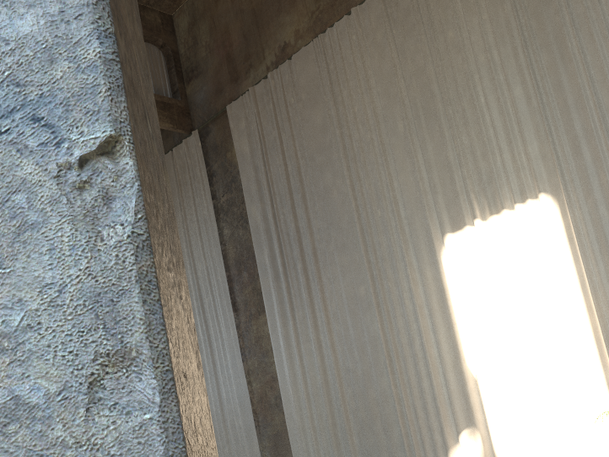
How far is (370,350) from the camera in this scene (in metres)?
11.9

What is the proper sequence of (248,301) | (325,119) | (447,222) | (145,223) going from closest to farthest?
1. (145,223)
2. (447,222)
3. (325,119)
4. (248,301)

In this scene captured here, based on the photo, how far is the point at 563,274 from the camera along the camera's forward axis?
9.72 meters

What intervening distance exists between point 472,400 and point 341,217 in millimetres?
3890

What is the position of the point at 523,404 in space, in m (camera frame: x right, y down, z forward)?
(3.00, 2.39, 9.87)

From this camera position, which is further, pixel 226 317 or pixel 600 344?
pixel 226 317

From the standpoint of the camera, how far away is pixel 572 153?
390 inches

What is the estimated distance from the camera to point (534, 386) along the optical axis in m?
9.86

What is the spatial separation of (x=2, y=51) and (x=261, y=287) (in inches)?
513

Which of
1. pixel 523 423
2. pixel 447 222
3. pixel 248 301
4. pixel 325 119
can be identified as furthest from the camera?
pixel 248 301

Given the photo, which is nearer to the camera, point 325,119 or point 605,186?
point 605,186

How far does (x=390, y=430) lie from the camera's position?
11497 millimetres

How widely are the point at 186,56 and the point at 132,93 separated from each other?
1592cm

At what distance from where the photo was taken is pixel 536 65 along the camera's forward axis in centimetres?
1043

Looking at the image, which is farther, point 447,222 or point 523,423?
point 447,222

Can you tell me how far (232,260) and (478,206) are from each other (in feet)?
18.9

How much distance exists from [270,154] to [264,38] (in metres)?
2.30

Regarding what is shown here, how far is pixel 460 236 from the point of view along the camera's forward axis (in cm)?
1098

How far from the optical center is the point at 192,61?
16317 millimetres

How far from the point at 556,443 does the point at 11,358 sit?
9805 millimetres

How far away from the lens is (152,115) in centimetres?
125

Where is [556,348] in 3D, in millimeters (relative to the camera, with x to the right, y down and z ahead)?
(3359, 1589, 9687)

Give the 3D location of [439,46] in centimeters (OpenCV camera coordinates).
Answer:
(204, -270, 1161)
